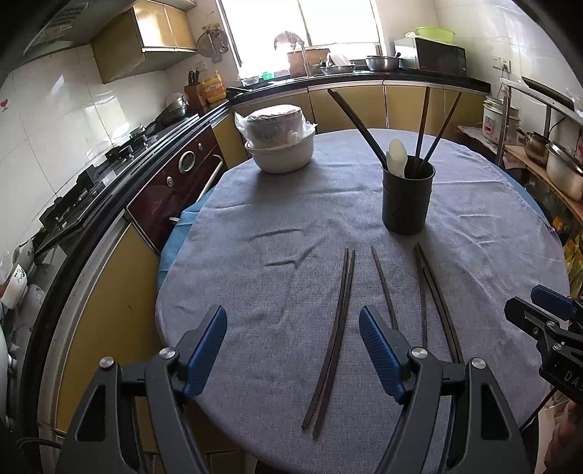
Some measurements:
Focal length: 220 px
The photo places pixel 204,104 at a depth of 52in.
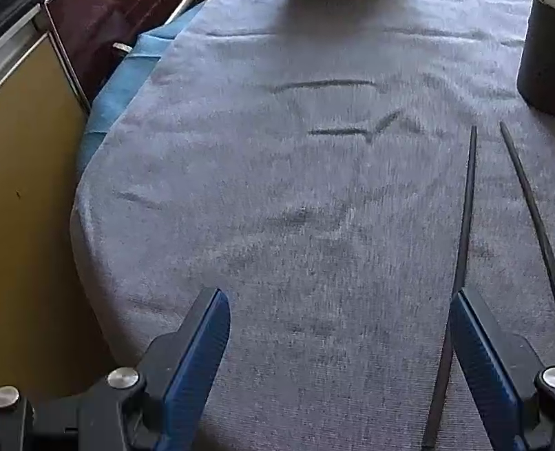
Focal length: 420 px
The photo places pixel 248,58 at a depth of 17in.
